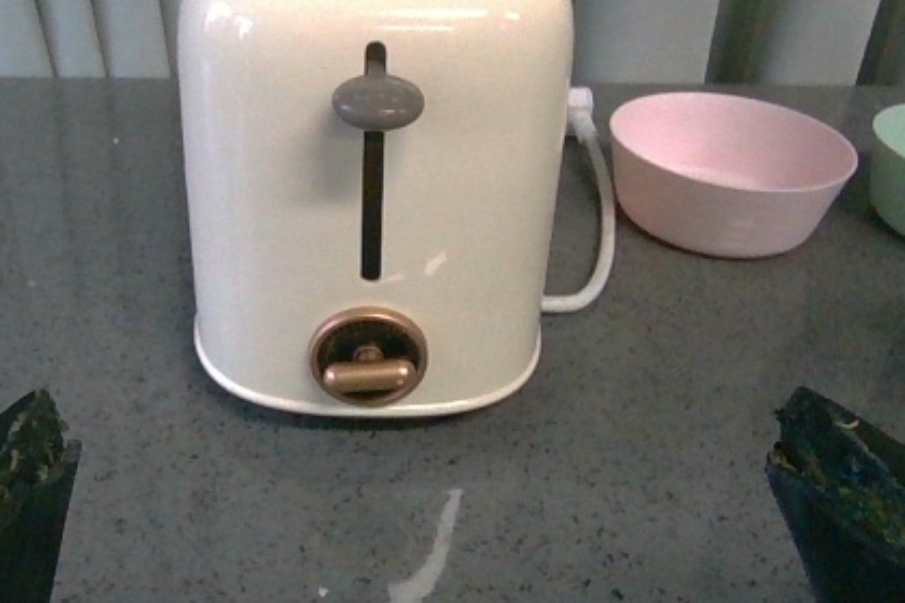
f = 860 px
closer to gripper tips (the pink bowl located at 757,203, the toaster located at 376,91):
the toaster
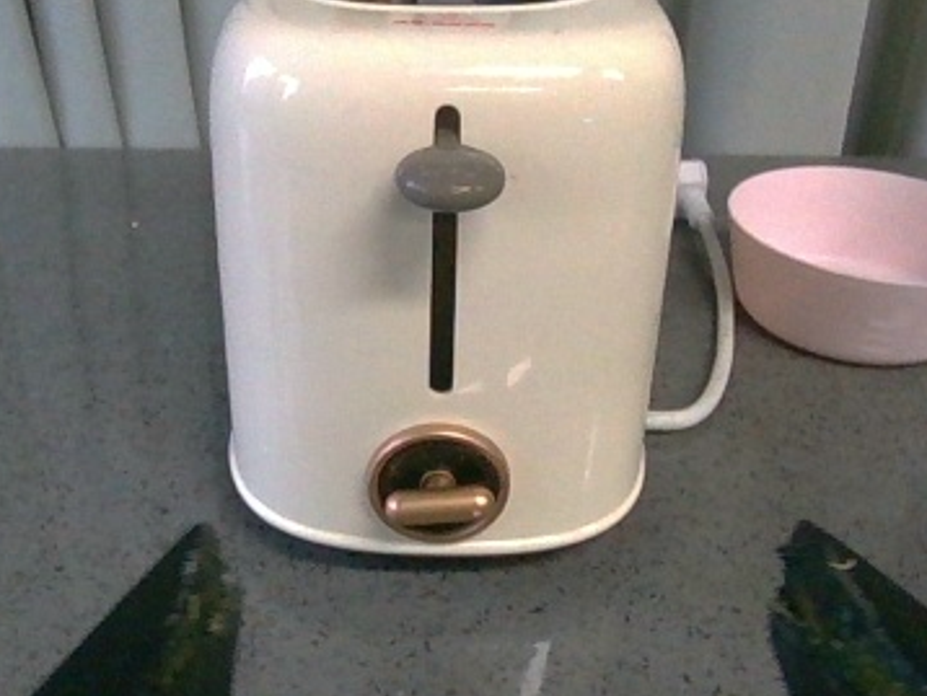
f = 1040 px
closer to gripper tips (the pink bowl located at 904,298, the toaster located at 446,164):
the toaster
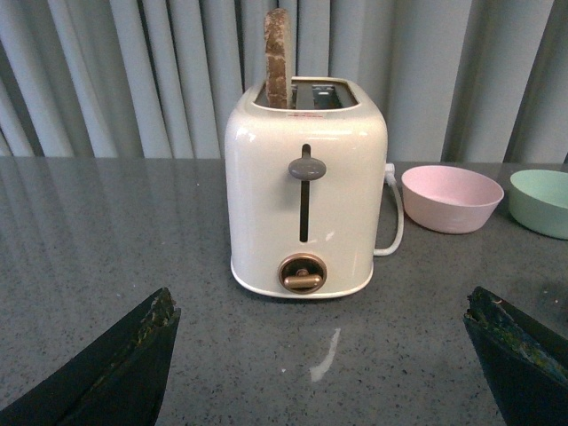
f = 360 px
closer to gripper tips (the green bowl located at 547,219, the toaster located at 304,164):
the toaster
